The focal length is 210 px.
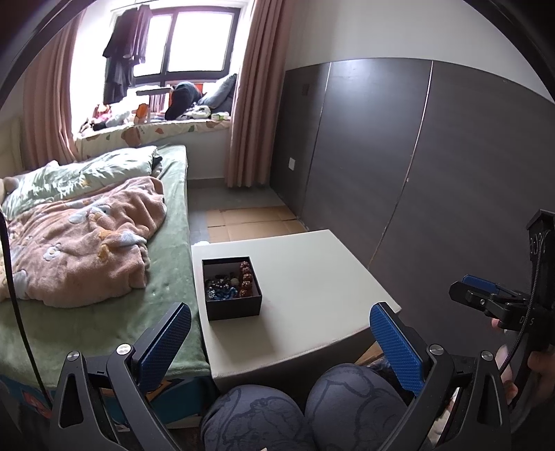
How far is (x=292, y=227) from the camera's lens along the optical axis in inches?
60.30

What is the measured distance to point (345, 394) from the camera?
23.6cm

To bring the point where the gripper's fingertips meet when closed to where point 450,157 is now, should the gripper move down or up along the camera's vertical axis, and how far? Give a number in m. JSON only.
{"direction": "up", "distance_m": 0.324}

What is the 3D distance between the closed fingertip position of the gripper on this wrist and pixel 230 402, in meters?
0.22

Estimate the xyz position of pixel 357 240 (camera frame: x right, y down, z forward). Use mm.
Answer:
(405, -2, 1053)

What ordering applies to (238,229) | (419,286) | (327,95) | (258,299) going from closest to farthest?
(258,299) → (419,286) → (327,95) → (238,229)

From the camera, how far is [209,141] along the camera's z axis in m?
1.66

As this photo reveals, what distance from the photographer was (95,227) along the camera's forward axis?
403mm

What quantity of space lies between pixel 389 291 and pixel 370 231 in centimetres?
30.2

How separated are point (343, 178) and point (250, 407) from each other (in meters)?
1.11

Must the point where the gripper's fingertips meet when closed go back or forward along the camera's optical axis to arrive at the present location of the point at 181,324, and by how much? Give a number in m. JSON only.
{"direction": "back", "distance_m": 0.034}

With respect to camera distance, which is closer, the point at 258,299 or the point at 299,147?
the point at 258,299

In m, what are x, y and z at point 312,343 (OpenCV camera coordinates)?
(0.061, 0.188, 0.359)

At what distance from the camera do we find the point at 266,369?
31.6cm

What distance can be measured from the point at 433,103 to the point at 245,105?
1.39 m

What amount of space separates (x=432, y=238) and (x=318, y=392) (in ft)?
2.24

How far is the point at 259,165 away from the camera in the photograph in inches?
73.77

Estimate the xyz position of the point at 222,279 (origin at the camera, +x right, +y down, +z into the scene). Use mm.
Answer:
(-120, 81, 434)

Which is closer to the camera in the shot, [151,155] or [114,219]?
[114,219]

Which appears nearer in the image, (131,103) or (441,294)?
(441,294)

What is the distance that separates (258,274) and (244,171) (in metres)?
1.52

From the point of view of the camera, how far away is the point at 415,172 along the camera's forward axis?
26.67 inches

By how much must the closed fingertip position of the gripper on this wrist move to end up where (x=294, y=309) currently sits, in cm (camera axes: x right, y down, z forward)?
(3.2, 10.6, 29.5)

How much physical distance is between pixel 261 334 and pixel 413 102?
947mm

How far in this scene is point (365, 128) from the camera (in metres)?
0.88

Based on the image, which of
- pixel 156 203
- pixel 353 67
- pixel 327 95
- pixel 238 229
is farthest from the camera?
pixel 238 229

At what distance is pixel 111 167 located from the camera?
719 millimetres
